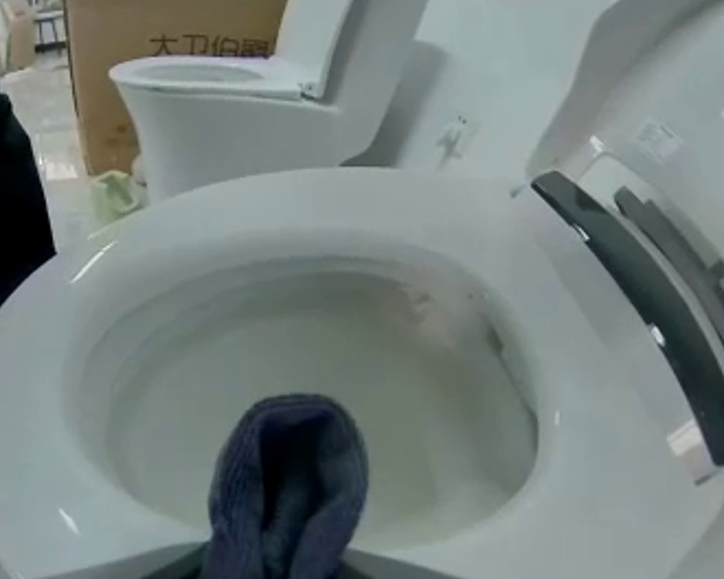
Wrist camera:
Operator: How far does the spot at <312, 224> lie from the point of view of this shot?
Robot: Roughly 10.5 inches
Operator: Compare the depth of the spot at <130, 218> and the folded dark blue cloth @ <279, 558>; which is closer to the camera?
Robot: The folded dark blue cloth @ <279, 558>
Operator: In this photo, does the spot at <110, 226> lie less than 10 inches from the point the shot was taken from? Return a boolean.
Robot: True
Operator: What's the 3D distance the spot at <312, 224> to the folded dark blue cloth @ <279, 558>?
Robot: Roughly 9.2 inches
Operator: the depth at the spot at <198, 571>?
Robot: Roughly 2.3 inches
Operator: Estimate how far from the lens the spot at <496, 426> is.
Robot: Roughly 13.9 inches
